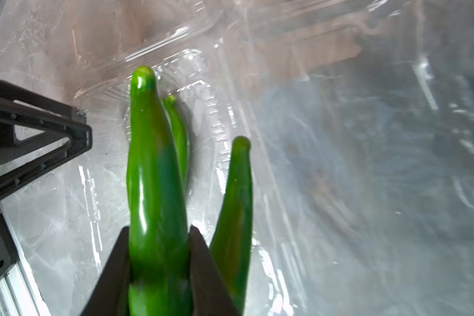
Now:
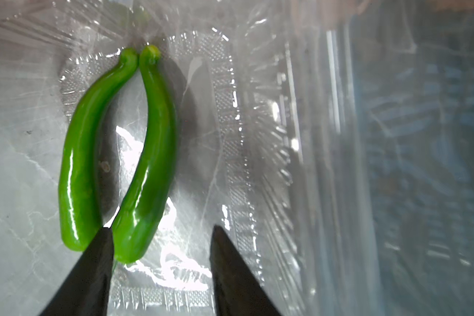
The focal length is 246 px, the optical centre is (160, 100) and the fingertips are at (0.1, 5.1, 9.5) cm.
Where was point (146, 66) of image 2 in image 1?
[169, 106]
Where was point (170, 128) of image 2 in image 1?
[184, 137]
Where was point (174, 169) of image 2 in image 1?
[191, 164]
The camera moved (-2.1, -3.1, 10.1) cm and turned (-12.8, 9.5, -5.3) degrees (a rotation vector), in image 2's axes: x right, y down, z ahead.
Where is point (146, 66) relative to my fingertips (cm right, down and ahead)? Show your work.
Match in image 1: (169, 106)
Lens distortion: small, but non-square pixels can throw off triangulation
Estimated depth: about 12.4 cm
Right of the camera = (x - centre x) * depth / focal length = (146 - 160) * 12.4 / 246 = -0.7 cm
Down from the camera = (y - centre y) * depth / focal length = (66 - 100) * 12.4 / 246 = -1.7 cm
Offset = (right, down, depth) - fingertips = (-0.7, -1.7, 12.4) - (0.1, 5.1, 9.5) = (-0.8, -6.8, 2.9) cm
Between the fingers? no
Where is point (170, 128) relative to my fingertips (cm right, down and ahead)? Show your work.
Match in image 1: (184, 137)
Lens distortion: small
With the camera's turn undone = (184, 137) rotated by (12.8, -9.5, 5.3) degrees = (142, 82)
Shift in y = 82 - 128 = -46 px
Pixels from centre = 82 - 100 = -18 px
Depth = (focal length * move down - pixels from centre * move ahead) / shift = (246 * (-3.1) - (-18) * 10.1) / (-46) = (-762.6 - (-181.8)) / (-46) = -580.8 / (-46) = 12.6 cm
Right of the camera = (x - centre x) * depth / focal length = (170 - 160) * 12.6 / 246 = 0.5 cm
Down from the camera = (y - centre y) * depth / focal length = (128 - 100) * 12.6 / 246 = 1.4 cm
Offset = (right, down, depth) - fingertips = (0.5, 1.4, 12.6) - (0.1, 5.1, 9.5) = (0.4, -3.7, 3.1) cm
Between the fingers? no
